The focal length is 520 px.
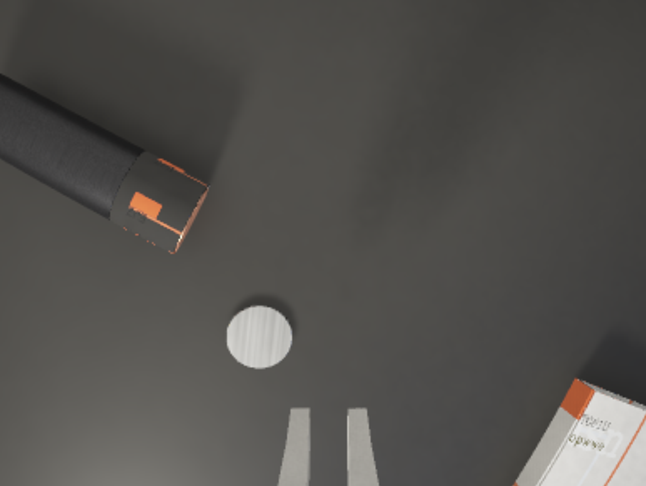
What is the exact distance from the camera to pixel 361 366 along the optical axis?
15.8cm

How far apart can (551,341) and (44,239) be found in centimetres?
17.0

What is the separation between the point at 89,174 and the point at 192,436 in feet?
0.290

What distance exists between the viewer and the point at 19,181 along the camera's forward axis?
13.5cm

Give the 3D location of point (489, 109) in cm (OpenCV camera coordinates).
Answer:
(5.2, -4.2, 15.1)

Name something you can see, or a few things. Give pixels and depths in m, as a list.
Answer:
- battery (84, 161): 0.118 m
- coin (259, 336): 0.150 m

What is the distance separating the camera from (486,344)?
16.4 centimetres

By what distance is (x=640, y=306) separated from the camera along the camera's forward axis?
0.171m

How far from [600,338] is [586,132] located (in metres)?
0.075

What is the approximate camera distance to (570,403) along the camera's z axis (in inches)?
6.62

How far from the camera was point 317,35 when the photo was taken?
0.141 meters

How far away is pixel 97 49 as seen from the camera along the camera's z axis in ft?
0.436

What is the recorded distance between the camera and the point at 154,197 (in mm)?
122

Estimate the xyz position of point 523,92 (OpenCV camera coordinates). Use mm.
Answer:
(64, -48, 152)
